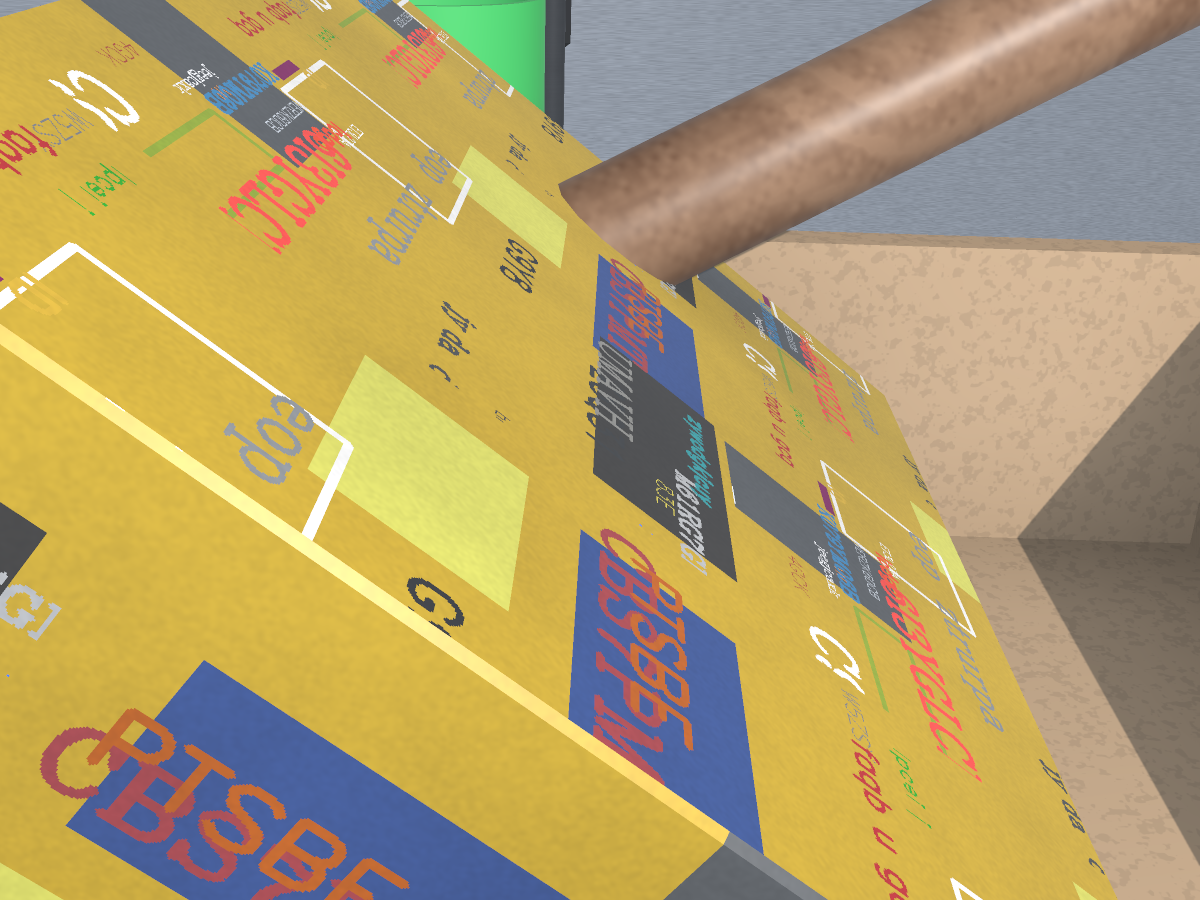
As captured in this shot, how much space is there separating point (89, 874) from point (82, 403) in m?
0.040

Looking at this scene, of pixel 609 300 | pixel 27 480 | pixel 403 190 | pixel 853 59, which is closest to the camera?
pixel 27 480

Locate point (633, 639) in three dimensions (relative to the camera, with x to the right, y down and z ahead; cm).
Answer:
(0.3, 1.7, 12.2)

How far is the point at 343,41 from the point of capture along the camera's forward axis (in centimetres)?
21.0

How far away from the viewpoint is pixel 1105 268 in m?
0.310

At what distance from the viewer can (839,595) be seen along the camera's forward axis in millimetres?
171

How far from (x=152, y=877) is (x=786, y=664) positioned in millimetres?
65

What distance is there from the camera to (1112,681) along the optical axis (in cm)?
28.0

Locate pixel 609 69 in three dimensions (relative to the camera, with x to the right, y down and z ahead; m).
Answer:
(0.019, -0.753, 2.741)

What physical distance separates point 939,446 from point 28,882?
0.254 meters

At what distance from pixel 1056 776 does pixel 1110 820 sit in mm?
74

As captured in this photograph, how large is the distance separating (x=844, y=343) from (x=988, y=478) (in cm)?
5.0

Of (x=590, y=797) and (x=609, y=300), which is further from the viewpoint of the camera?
(x=609, y=300)

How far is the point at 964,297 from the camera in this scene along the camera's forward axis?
1.027 ft

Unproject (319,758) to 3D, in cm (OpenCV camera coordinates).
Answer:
(-2.1, 2.3, 10.4)

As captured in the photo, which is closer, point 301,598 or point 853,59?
point 301,598

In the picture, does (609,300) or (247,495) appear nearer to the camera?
(247,495)

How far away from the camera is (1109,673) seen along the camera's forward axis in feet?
0.929

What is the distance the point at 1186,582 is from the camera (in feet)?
1.047

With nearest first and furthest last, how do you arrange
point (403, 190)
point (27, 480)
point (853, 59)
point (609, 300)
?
point (27, 480)
point (403, 190)
point (609, 300)
point (853, 59)

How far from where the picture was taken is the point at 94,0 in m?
0.150

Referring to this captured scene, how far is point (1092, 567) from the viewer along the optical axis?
0.325 m

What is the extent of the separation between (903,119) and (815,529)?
0.272 feet
